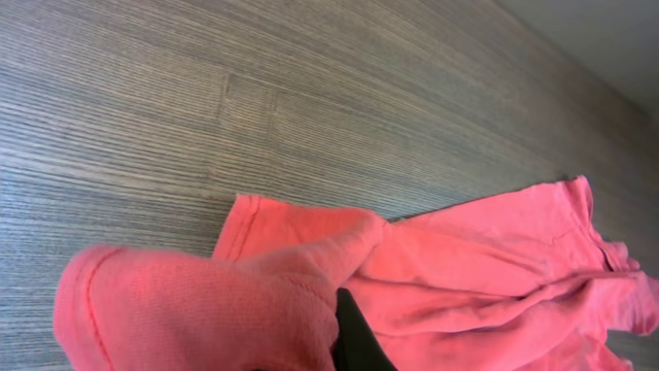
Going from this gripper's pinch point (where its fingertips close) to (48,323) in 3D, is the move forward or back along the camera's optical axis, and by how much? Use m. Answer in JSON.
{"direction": "forward", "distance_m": 0.061}

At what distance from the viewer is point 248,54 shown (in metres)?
0.250

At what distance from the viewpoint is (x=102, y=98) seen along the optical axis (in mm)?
192

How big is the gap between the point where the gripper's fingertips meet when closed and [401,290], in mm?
180

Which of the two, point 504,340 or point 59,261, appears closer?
point 59,261

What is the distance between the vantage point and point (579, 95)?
0.564m

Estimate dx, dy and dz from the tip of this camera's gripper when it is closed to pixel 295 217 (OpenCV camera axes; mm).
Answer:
(-23, -12, 133)

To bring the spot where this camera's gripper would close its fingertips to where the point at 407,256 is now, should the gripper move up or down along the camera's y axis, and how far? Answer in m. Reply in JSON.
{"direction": "down", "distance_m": 0.021}

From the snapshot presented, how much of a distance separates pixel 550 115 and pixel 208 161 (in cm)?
49.1

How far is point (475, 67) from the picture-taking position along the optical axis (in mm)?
411

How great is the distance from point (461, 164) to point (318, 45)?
18.6 cm

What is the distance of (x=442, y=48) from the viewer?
1.258ft

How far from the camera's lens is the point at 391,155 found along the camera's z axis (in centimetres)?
29.9

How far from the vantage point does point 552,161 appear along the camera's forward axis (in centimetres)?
45.3

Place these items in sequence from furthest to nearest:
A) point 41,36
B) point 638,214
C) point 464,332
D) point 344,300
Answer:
1. point 638,214
2. point 464,332
3. point 41,36
4. point 344,300

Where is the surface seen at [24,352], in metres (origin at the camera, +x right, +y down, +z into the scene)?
(-0.138, 0.075, 0.150)

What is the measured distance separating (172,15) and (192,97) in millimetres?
61

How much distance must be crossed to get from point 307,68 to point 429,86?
147 mm

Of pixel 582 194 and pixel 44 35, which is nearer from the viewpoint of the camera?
pixel 44 35

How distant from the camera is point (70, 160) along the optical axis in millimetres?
176

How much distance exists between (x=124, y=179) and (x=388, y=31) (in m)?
0.281

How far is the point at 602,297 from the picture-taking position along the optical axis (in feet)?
1.322

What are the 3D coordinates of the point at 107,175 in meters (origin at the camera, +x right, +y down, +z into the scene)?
(-0.123, -0.006, 0.183)

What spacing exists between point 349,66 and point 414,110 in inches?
3.13

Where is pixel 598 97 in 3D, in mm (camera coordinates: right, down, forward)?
(494, -164, 608)

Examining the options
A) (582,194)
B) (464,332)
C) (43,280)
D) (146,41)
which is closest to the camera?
(43,280)

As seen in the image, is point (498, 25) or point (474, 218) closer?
point (474, 218)
